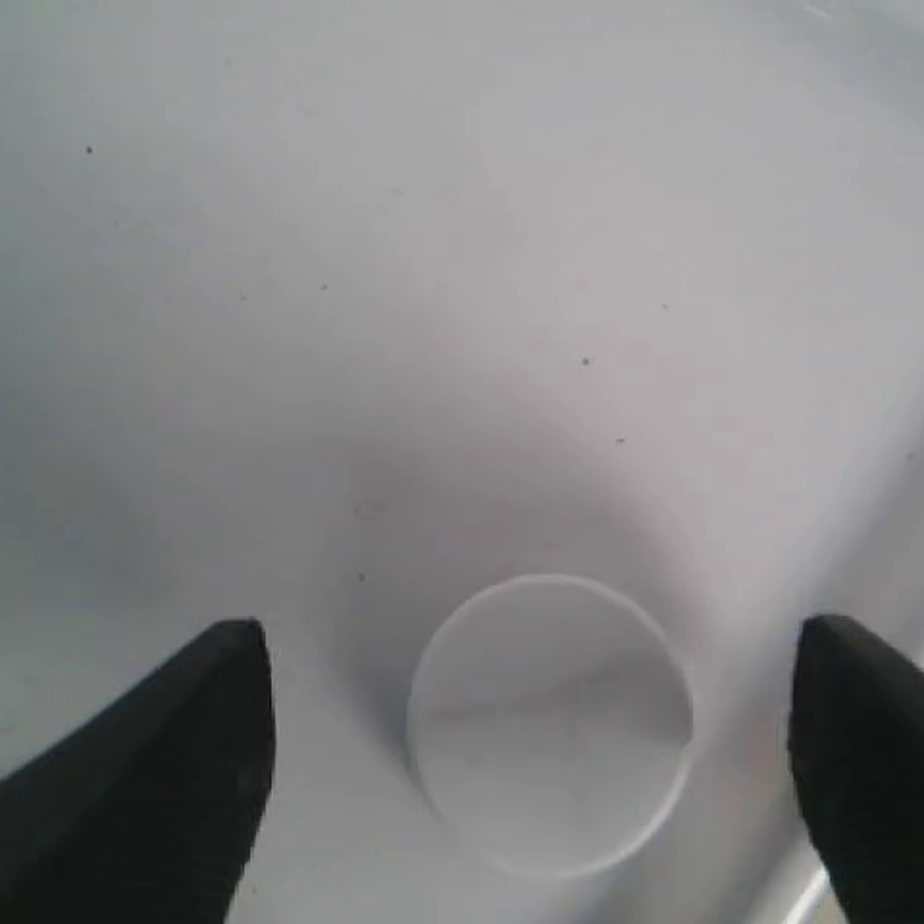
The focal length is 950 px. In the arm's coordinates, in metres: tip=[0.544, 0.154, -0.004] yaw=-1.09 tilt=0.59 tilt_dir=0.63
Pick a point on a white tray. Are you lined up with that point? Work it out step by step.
White tray: at (332, 316)
Where the gripper would land: (550, 680)
Offset right in the picture: about -0.040 m
Offset up in the picture: about 0.062 m
Picture right, in the arm's axes = (cos(yaw), sin(yaw)) = (cos(-1.09), sin(-1.09)) = (0.462, -0.887)
Picture up, in the arm's axes = (-sin(yaw), cos(yaw)) = (0.887, 0.462)
Move = offset right * picture right + offset up * picture up = -0.040 * (0.462, -0.887) + 0.062 * (0.887, 0.462) = (0.037, 0.064) m
Target = tip + move = (0.544, 0.154) + (0.037, 0.064) = (0.581, 0.218) m
Length of the move = sqrt(0.037^2 + 0.064^2) = 0.074 m
Lined up (within 0.02 m)? 0.074 >= 0.02, so no
